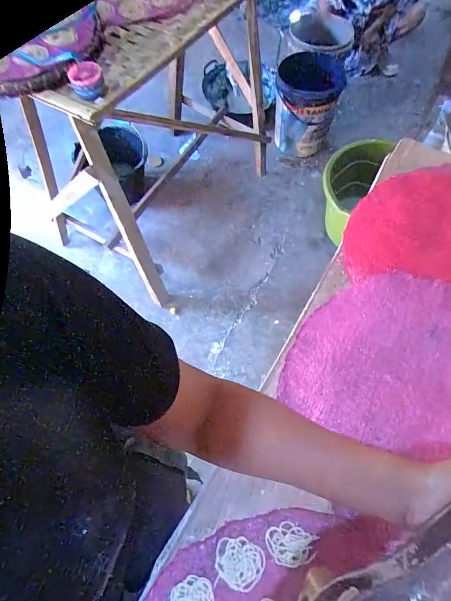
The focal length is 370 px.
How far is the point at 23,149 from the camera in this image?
2047 mm

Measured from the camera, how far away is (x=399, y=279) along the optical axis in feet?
1.772

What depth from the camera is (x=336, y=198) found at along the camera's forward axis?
1.691 meters

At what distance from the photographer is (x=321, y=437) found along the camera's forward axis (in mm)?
388

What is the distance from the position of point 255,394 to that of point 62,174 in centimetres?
198.0

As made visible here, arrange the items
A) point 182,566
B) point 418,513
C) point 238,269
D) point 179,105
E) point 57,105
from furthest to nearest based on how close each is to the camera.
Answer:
point 179,105
point 238,269
point 57,105
point 182,566
point 418,513

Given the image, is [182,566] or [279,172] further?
[279,172]

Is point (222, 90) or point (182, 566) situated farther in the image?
point (222, 90)

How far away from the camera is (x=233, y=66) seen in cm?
186.8

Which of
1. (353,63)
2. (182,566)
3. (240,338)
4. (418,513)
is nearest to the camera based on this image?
(418,513)

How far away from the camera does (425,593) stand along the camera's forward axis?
0.874 ft

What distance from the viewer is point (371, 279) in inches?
21.60

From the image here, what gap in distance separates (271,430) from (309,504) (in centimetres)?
12.3

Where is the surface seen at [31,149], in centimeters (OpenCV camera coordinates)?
(-106.5, -82.9, 206.1)

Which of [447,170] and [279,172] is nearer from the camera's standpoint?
[447,170]

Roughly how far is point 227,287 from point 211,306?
11.0 centimetres

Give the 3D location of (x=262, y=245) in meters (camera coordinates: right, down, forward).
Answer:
(0.174, -0.262, 1.785)

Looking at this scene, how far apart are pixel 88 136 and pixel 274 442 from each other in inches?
38.95

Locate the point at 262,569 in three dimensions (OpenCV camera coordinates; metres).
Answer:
(0.040, 0.293, 0.407)

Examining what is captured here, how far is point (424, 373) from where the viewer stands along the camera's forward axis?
0.482 meters

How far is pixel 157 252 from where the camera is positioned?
170.9 centimetres

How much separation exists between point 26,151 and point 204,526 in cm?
221.6
